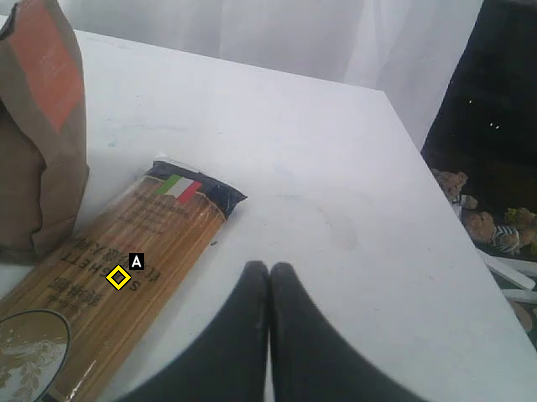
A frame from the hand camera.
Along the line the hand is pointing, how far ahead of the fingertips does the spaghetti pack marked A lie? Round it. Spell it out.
thirteen centimetres
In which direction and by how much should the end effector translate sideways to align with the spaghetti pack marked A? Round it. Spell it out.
left by nine centimetres
